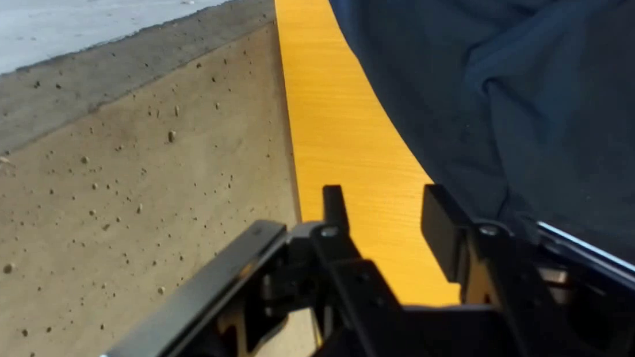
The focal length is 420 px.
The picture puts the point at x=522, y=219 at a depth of 328 millimetres.
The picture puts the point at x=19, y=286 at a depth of 187 millimetres.
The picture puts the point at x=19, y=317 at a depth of 189 millimetres.
